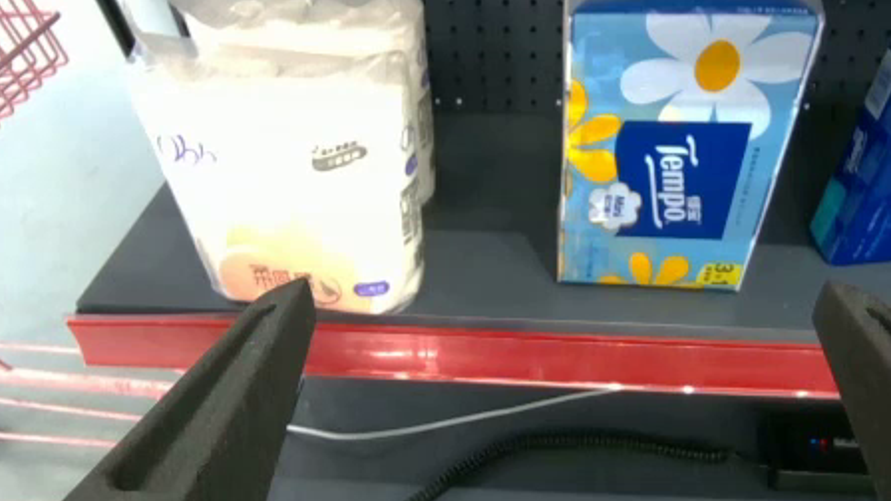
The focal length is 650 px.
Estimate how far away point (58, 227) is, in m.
1.289
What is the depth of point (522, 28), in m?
0.582
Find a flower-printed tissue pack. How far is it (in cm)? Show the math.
Position in the image: (693, 36)
Edges: (565, 121), (789, 128)
Apparent span = √((789 - 565)² + (128 - 121)²) = 224 px
Actual span ≈ 13.1 cm
Depth = focal length × actual span / apparent span = 650 × 13.1 / 224 = 38.0 cm
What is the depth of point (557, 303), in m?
0.473
